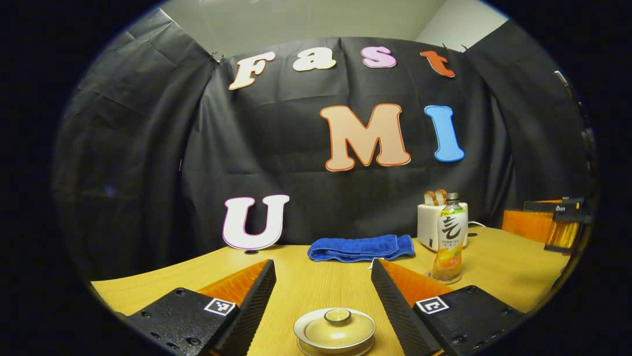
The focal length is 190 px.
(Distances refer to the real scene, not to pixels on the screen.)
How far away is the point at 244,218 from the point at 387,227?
0.59 meters

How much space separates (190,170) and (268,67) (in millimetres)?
765

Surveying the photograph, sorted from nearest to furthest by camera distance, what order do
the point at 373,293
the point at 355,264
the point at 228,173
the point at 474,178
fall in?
the point at 373,293
the point at 355,264
the point at 474,178
the point at 228,173

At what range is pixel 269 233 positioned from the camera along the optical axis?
26.96 inches

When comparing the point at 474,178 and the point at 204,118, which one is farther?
the point at 204,118

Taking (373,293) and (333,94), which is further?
(333,94)

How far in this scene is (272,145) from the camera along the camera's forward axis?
0.80 metres

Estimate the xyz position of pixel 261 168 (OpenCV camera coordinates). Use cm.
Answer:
(-24.4, -5.0, 80.0)

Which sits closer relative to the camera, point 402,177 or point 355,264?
point 355,264

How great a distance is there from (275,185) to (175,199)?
0.48 meters

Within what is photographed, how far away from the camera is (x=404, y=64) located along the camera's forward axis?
0.70 m

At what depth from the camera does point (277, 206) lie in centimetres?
76.8

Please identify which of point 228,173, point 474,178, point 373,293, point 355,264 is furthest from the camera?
point 228,173

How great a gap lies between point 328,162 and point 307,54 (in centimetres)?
74.0

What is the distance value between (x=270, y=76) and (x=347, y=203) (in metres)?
0.85

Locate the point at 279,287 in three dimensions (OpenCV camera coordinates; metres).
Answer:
(-0.082, 0.269, 0.329)

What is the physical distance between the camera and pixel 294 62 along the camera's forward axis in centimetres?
83.2

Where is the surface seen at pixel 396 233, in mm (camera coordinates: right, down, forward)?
(317, 248, 650)

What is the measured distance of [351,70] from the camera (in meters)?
0.76

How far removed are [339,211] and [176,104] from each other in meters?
0.97

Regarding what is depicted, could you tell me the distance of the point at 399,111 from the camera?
0.69 m

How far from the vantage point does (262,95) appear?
84.2cm

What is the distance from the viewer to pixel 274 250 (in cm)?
63.7
